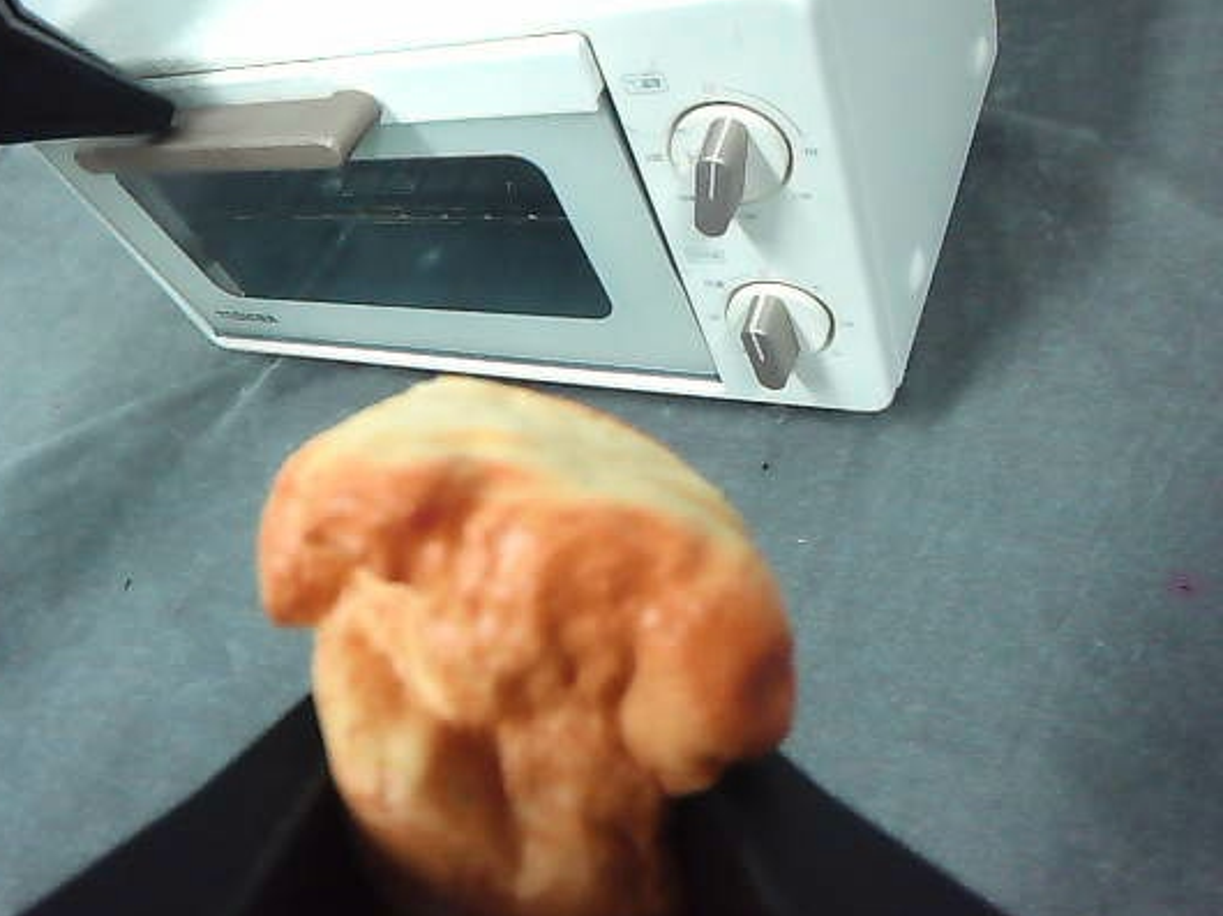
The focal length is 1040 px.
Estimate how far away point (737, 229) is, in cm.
33.1
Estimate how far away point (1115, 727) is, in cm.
31.5
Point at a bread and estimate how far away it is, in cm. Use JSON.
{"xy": [543, 610], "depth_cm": 7.8}
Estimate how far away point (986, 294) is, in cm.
42.5
